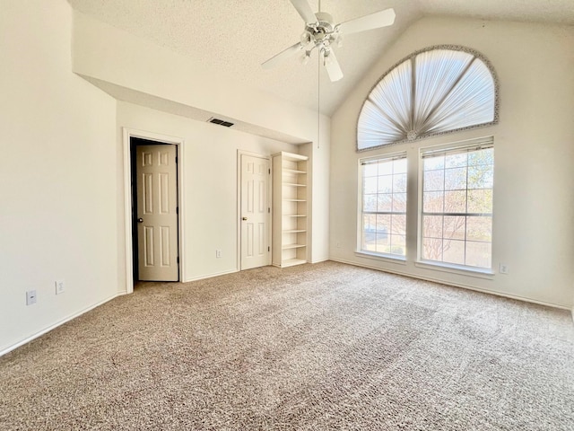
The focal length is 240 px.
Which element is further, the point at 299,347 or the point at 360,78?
the point at 360,78

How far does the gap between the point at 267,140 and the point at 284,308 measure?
3.14m

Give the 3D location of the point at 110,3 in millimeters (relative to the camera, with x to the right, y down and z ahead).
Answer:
(-1805, -2172, 2412)

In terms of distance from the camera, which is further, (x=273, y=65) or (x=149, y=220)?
(x=149, y=220)

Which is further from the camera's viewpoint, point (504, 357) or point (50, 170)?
point (50, 170)

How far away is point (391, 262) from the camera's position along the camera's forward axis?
4148 millimetres

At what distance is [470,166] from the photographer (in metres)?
3.36

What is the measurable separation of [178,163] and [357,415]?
11.6ft

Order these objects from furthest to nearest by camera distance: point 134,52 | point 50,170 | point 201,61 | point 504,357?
point 201,61, point 134,52, point 50,170, point 504,357

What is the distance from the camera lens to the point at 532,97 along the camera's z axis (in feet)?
9.25

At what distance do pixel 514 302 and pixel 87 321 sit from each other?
15.8 feet

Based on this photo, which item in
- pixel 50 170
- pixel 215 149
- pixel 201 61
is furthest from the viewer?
pixel 215 149

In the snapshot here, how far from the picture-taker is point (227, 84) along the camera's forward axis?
3.50 metres

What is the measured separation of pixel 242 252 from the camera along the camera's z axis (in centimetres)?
427

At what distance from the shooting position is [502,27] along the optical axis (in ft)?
9.74

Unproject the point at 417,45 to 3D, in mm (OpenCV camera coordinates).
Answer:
(2059, -2682, 3717)

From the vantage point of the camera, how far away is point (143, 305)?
2740mm

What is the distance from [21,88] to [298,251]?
14.4ft

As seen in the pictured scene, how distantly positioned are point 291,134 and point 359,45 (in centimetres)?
171

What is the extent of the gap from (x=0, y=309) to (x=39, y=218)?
758 millimetres

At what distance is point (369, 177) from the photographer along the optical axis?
4.57 metres

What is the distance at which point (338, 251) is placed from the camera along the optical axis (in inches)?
197

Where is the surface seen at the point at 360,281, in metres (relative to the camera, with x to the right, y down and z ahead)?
(1.14, 1.02, 3.66)
